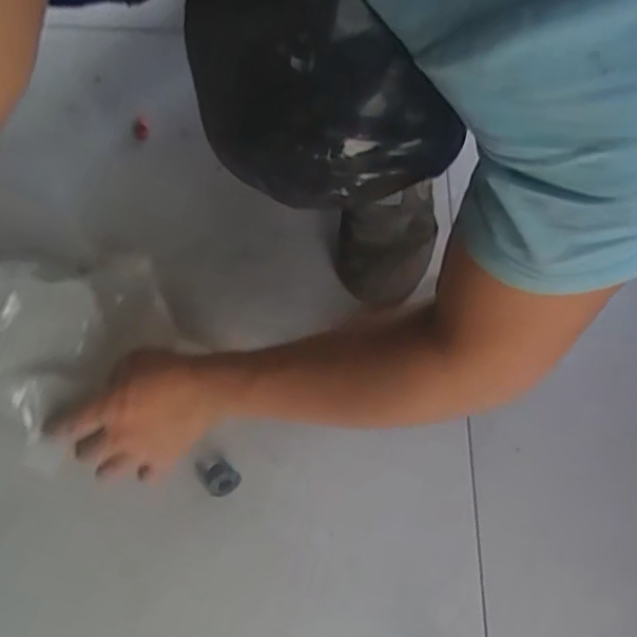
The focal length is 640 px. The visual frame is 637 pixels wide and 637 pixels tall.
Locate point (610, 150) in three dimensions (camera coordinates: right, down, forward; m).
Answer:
(0.107, -0.062, 0.233)

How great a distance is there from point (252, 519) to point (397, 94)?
43.7 centimetres

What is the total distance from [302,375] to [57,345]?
9.47 inches

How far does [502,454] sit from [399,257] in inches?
8.82

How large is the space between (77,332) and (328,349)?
9.91 inches

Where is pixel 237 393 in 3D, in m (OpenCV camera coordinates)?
(-0.061, 0.057, 0.480)

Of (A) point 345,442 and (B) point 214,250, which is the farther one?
(B) point 214,250

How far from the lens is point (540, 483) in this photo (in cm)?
61.3

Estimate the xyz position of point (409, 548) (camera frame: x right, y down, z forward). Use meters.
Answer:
(0.084, 0.212, 0.586)

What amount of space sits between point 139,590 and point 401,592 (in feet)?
0.762

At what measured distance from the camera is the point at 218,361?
0.496 m

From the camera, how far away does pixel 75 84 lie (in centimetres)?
79.7

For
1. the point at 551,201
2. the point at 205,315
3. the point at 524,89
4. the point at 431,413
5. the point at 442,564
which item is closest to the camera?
the point at 524,89

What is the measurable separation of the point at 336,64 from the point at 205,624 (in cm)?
48.8

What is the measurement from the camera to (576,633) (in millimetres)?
562

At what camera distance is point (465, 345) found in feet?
1.263

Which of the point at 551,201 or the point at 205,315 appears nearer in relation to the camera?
the point at 551,201

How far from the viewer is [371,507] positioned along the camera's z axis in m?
0.601

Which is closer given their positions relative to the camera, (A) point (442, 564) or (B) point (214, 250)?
(A) point (442, 564)

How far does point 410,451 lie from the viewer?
24.32 inches

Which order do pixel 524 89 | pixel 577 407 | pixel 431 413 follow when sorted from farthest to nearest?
pixel 577 407, pixel 431 413, pixel 524 89

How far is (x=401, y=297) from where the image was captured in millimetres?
681

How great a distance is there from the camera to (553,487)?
2.011 feet
